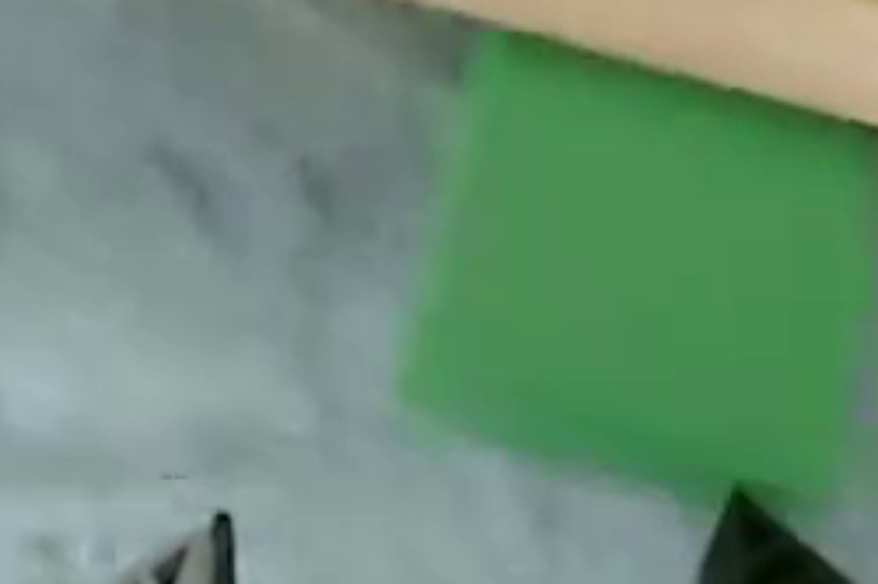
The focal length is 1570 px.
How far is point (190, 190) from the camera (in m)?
0.138
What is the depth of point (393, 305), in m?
0.140
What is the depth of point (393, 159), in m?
0.136
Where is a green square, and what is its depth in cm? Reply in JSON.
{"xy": [645, 267], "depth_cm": 12.7}
